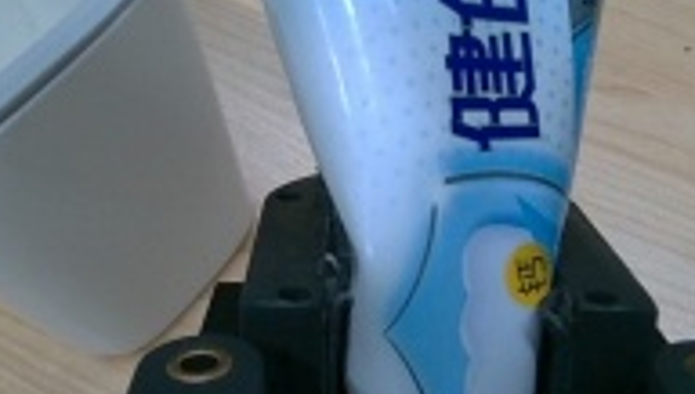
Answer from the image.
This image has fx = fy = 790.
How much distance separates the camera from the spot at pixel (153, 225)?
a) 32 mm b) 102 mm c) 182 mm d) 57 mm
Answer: c) 182 mm
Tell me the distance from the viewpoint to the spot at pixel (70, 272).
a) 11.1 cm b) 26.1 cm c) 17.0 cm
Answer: c) 17.0 cm
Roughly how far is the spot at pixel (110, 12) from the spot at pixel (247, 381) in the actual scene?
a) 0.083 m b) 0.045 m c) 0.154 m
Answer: a) 0.083 m
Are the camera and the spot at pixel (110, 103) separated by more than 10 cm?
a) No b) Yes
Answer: b) Yes
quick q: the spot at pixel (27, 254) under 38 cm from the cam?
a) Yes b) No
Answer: a) Yes
